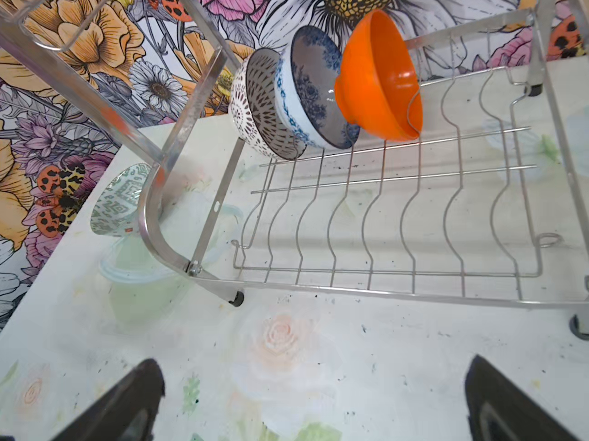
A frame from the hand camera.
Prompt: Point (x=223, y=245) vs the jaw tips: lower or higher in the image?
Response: Point (x=223, y=245) is higher in the image.

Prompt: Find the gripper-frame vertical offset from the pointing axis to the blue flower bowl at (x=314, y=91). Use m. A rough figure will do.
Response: You'd move 0.03 m up.

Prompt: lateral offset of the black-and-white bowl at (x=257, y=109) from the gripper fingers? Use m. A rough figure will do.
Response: About 0.05 m to the left, I think.

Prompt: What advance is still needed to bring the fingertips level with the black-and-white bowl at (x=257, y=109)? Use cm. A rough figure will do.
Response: Something like 25 cm.

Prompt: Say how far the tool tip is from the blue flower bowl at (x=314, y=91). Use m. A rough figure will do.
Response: Around 0.31 m, I'd say.

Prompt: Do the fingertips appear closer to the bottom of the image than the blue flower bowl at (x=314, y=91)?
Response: Yes.

